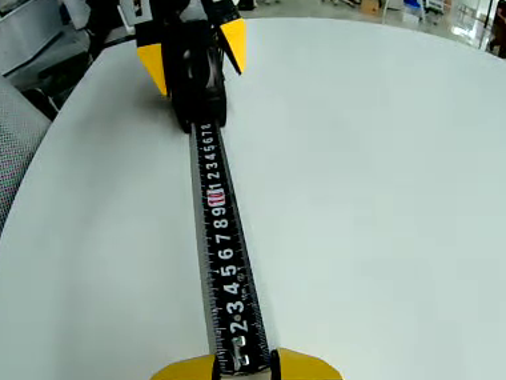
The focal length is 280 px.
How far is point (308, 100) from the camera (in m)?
0.239
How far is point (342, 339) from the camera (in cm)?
12.3
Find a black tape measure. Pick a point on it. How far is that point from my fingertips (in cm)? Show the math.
Where the fingertips would meet: pixel (255, 343), depth ≈ 12.5 cm
Black tape measure: pixel (241, 354), depth ≈ 10.8 cm
Forward = object depth − fingertip depth = 10.8 − 12.5 = -1.7 cm
Right of the fingertips ≈ -0.6 cm
Down from the fingertips ≈ -0.4 cm
Total distance = √(forward² + right² + down²) = √((-1.7)² + (-0.6)² + (-0.4)²) = 1.8 cm
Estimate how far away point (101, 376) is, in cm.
11.5
